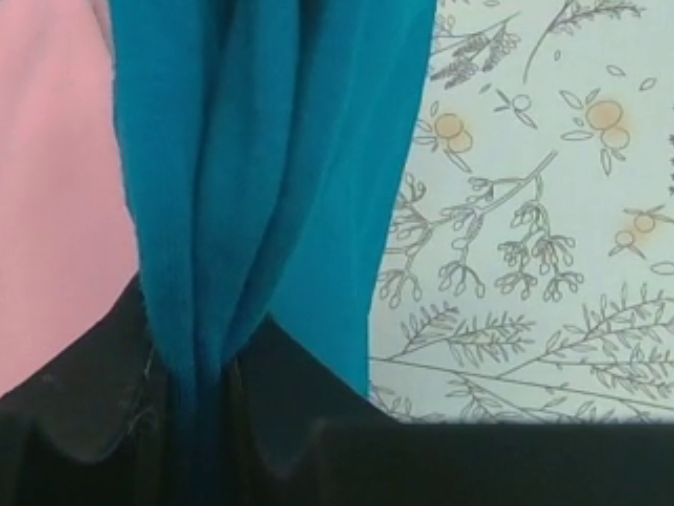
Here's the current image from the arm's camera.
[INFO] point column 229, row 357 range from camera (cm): 9.5
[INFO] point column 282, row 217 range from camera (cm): 10.6
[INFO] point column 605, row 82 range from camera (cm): 33.0
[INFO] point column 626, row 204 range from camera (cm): 32.4
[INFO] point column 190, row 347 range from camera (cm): 9.7
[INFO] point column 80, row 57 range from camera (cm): 31.2
